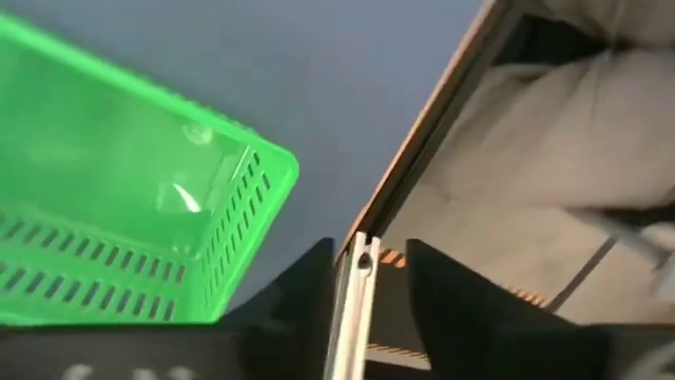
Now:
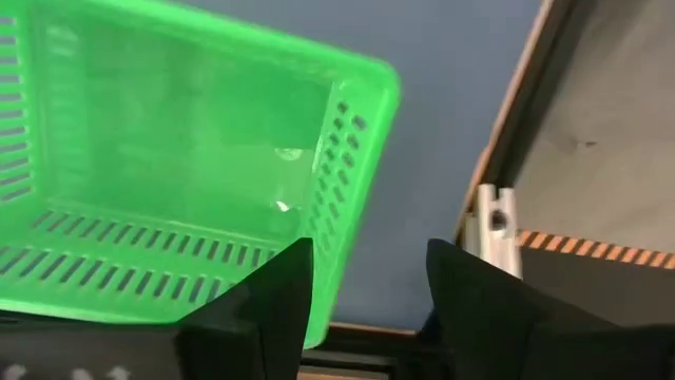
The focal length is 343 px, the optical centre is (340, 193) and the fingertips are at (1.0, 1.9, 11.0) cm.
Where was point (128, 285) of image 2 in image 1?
[38, 289]
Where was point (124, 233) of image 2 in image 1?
[34, 235]
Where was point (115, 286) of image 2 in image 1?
[24, 289]
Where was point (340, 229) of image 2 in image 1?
[236, 258]
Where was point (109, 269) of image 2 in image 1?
[16, 271]
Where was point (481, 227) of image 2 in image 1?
[352, 265]
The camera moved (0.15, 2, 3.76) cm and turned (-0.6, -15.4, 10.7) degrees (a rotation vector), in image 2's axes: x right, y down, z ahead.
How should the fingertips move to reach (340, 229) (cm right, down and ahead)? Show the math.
Match in image 1: (236, 258)
Lens distortion: small
Corrected for the turn = (236, 258) rotated by (0.6, 15.4, -10.7) degrees = (344, 261)
Shift in y = 261 − 229 = 32 px
Pixels from centre = 261 − 193 = 68 px
Depth = (focal length × move down − pixels from centre × move ahead) ÷ shift = (343 × 2 − 68 × 3.76) ÷ 32 = (686 − 255.68) ÷ 32 = 430.32 ÷ 32 = 13.4 cm
Right of the camera = (x − centre x) × depth ÷ focal length = (340 − 340) × 13.4 ÷ 343 = 0.0 cm
Down from the camera = (y − centre y) × depth ÷ focal length = (229 − 193) × 13.4 ÷ 343 = 1.4 cm
Offset = (right, down, depth) − fingertips = (0.0, 1.4, 13.4) − (1.0, 1.9, 11.0) = (-1.0, -0.5, 2.4) cm
Between the fingers? no
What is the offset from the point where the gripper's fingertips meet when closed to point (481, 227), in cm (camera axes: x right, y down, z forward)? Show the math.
Match in image 1: (352, 265)
Lens distortion: small
Corrected for the turn = (352, 265) rotated by (0.6, 15.4, -10.7) degrees = (461, 252)
Shift in y = 252 − 227 = 25 px
Pixels from centre = 252 − 193 = 59 px
Depth = (focal length × move down − pixels from centre × move ahead) ÷ shift = (343 × 2 − 59 × 3.76) ÷ 25 = (686 − 221.84) ÷ 25 = 464.16 ÷ 25 = 18.6 cm
Right of the camera = (x − centre x) × depth ÷ focal length = (481 − 340) × 18.6 ÷ 343 = 7.6 cm
Down from the camera = (y − centre y) × depth ÷ focal length = (227 − 193) × 18.6 ÷ 343 = 1.8 cm
Offset = (right, down, depth) − fingertips = (7.6, 1.8, 18.6) − (1.0, 1.9, 11.0) = (6.6, -0.1, 7.6) cm
Between the fingers? no
